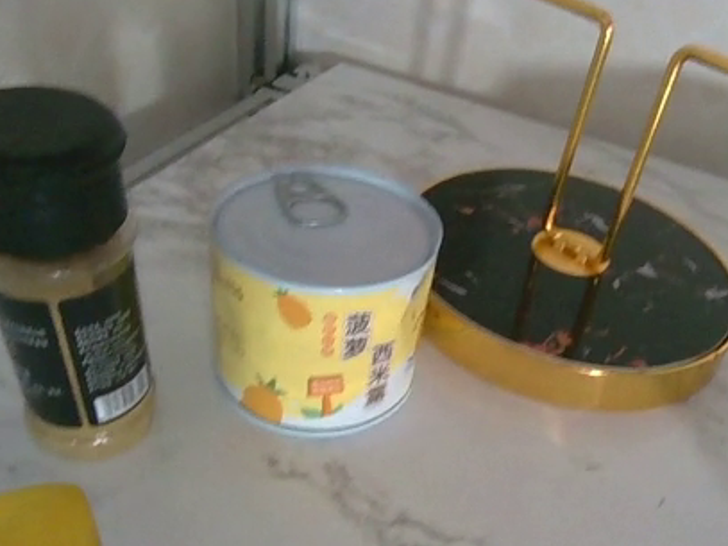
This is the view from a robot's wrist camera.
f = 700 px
| range to the gold-rimmed black stand at (585, 283) | 28.8 cm |
| range to the spice jar at (43, 265) | 17.6 cm |
| range to the pineapple can at (324, 299) | 20.4 cm |
| range to the spot at pixel (356, 213) | 24.0 cm |
| range to the spot at pixel (0, 512) | 8.6 cm |
| range to the spot at pixel (312, 197) | 24.5 cm |
| the spot at pixel (235, 151) vs the spot at pixel (8, 276) nearer | The spot at pixel (8, 276) |
| Euclidean distance the pineapple can at (324, 299) to the spot at pixel (356, 213) | 4.6 cm |
